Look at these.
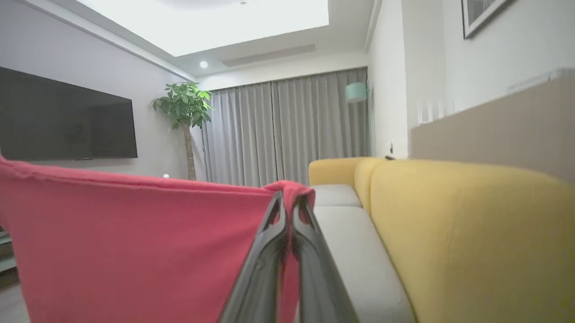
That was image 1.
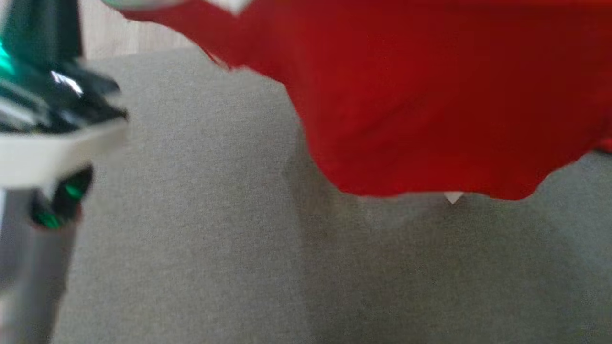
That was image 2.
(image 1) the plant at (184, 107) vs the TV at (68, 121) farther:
the plant
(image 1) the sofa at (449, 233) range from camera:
0.47 m
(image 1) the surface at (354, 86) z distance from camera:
2.95 m
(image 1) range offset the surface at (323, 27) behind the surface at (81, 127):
0.75 m
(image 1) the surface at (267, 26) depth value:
2.84 m
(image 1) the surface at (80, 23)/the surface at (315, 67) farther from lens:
the surface at (315, 67)
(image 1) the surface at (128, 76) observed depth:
2.67 m
